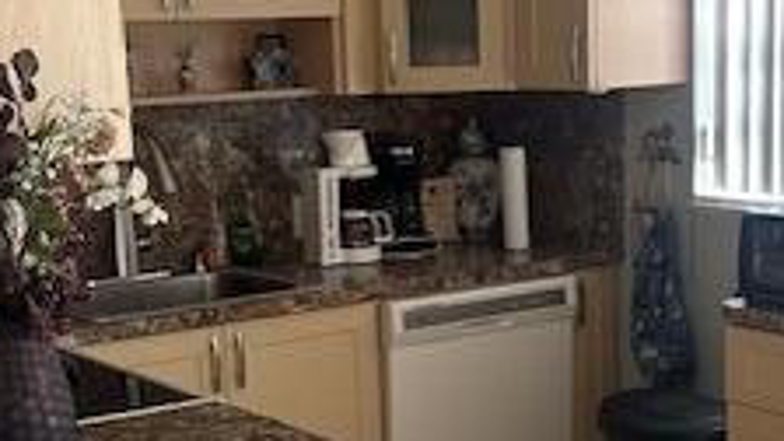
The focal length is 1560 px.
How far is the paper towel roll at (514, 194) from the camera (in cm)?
426.2
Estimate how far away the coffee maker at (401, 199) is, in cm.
432.8
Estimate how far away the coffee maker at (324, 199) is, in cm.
412.1
